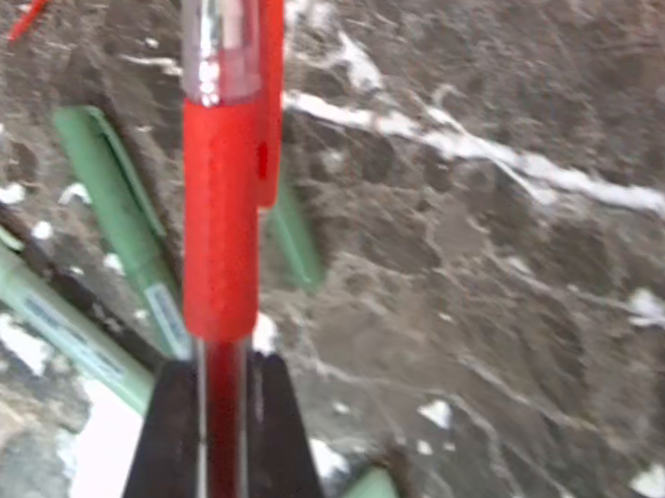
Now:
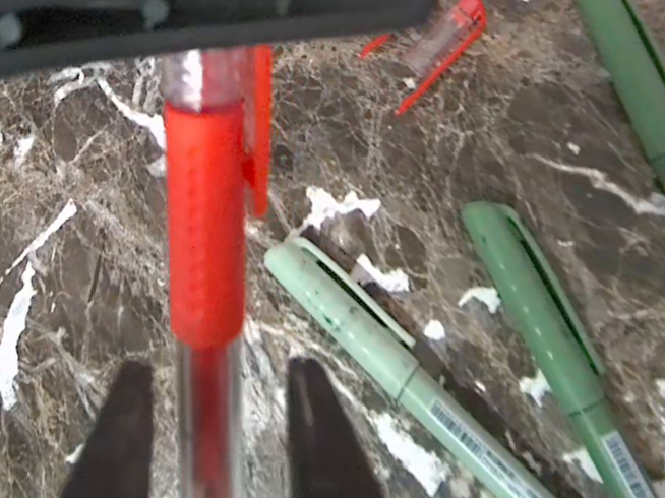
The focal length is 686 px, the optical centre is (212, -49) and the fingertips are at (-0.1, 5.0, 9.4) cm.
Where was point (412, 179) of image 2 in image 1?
[26, 98]
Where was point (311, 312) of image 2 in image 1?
out of view
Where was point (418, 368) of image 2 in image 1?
[19, 266]
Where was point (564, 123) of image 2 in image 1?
[145, 21]
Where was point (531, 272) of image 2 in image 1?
[105, 159]
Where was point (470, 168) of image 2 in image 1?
[72, 77]
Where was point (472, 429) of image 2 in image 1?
[55, 307]
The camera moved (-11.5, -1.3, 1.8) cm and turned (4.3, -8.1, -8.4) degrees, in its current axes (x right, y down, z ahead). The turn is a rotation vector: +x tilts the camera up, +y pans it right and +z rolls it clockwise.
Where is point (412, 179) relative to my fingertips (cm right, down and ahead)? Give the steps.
Match in image 1: (26, 98)
Lens distortion: small
With the camera's turn undone = (26, 98) rotated by (-4.3, 8.1, 8.4) degrees = (102, 126)
Disparity in x = 102 - 412 = -310 px
Pixels from centre = 102 - 212 = -110 px
Depth = (focal length * move right - pixels from centre * move ahead) / disparity = (686 * (-11.5) - (-110) * 1.8) / (-310) = (-7889 - (-198)) / (-310) = -7691 / (-310) = 24.8 cm
Right of the camera: about 7.2 cm
Down from the camera: about 7.7 cm
Offset = (right, down, depth) - fingertips = (7.2, 7.7, 24.8) - (-0.1, 5.0, 9.4) = (7.3, 2.7, 15.4) cm
Between the fingers? no
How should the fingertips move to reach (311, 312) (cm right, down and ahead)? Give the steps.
Match in image 1: out of view, so can't triangulate
Estimated depth: about 23.5 cm
Right of the camera: about 3.4 cm
Down from the camera: about 11.6 cm
Offset = (right, down, depth) - fingertips = (3.4, 11.6, 23.5) - (-0.1, 5.0, 9.4) = (3.5, 6.6, 14.1) cm
Between the fingers? no
